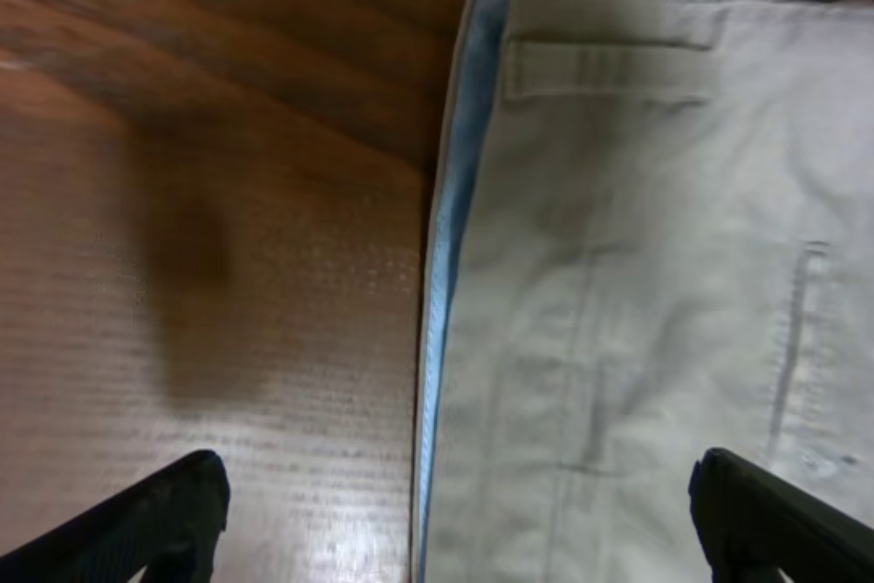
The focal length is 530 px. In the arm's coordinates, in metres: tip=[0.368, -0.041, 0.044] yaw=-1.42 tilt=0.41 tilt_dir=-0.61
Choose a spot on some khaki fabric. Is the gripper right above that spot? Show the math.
Khaki fabric: pixel (714, 292)
Spot straight below the gripper: (402, 382)
Gap right in the picture: about 0.100 m
Gap up in the picture: about 0.022 m
Picture right, in the arm's axes = (cos(yaw), sin(yaw)) = (cos(-1.42), sin(-1.42)) = (0.150, -0.989)
Picture up, in the arm's axes = (-sin(yaw), cos(yaw)) = (0.989, 0.150)
Move = gap right * picture right + gap up * picture up = 0.100 * (0.150, -0.989) + 0.022 * (0.989, 0.150) = (0.037, -0.096) m
New position = tip + move = (0.368, -0.041) + (0.037, -0.096) = (0.405, -0.137) m
Length of the move = sqrt(0.037^2 + (-0.096)^2) = 0.103 m
Lined up (within 0.02 m)? 0.103 >= 0.02, so no
